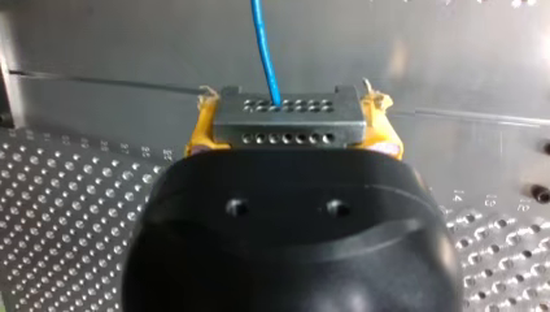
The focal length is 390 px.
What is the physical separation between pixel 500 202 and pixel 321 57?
15.1cm

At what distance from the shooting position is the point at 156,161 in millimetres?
324

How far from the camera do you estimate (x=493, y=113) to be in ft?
0.785

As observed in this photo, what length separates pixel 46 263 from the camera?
0.412 m

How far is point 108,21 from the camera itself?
292mm

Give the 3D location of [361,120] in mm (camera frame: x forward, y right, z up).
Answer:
(121, 27, 12)

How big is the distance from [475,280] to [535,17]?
0.177 meters

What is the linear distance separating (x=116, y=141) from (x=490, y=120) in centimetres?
28.1

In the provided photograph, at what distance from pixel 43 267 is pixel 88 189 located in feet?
0.433

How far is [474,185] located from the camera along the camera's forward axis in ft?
0.844

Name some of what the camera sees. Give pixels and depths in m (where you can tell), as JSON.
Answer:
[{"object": "blue cable", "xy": [265, 52]}, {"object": "grey connector", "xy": [288, 113], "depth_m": 0.126}]

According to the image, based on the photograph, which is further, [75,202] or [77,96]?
[75,202]

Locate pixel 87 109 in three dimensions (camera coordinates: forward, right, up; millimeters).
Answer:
(326, -156, 42)

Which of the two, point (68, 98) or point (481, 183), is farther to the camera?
point (68, 98)

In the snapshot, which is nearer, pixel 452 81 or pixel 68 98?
pixel 452 81

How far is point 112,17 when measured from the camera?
29.0cm

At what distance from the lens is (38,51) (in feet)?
1.050

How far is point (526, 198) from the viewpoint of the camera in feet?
0.823
